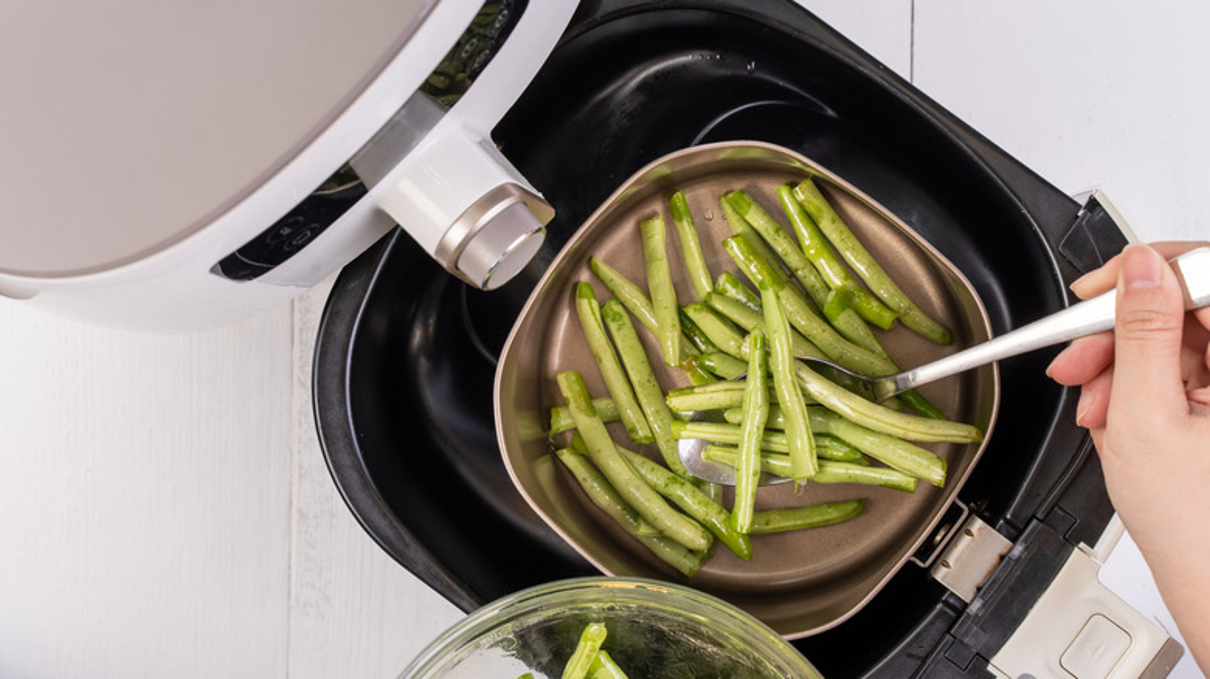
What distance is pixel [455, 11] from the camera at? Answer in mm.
approx. 324 mm
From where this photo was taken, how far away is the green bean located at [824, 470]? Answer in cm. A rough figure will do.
approx. 44 cm
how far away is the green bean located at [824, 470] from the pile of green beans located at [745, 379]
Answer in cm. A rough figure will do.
approx. 4 cm
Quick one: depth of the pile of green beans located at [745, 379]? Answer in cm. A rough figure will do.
approx. 45 cm
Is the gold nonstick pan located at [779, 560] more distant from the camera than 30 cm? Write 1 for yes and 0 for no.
1
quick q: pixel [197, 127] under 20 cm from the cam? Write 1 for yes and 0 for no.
0
